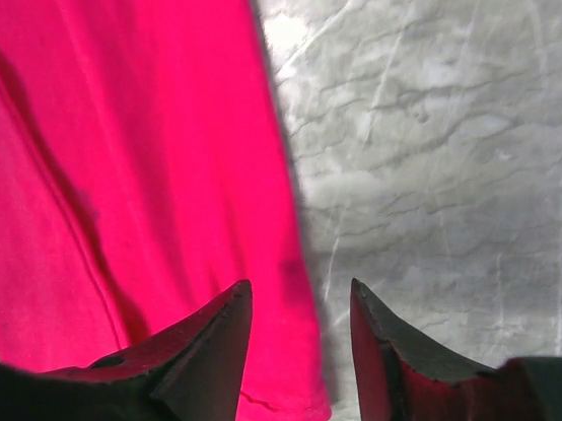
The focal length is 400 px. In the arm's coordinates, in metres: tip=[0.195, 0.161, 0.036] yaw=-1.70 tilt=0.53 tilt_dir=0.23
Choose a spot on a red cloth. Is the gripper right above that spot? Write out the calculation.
Red cloth: pixel (137, 195)
Where the gripper would land: (314, 261)
Offset right in the picture ≈ -0.076 m
Offset up in the picture ≈ 0.027 m
Picture right, in the arm's axes = (cos(yaw), sin(yaw)) = (cos(-1.70), sin(-1.70)) = (-0.129, -0.992)
Picture up, in the arm's axes = (-sin(yaw), cos(yaw)) = (0.992, -0.129)
Move = offset right × picture right + offset up × picture up = -0.076 × (-0.129, -0.992) + 0.027 × (0.992, -0.129) = (0.037, 0.072) m
Target = tip + move = (0.195, 0.161) + (0.037, 0.072) = (0.232, 0.233) m
Distance to move = √(0.037² + 0.072²) = 0.081 m
Lined up (within 0.02 m)? 0.081 ≥ 0.02, so no
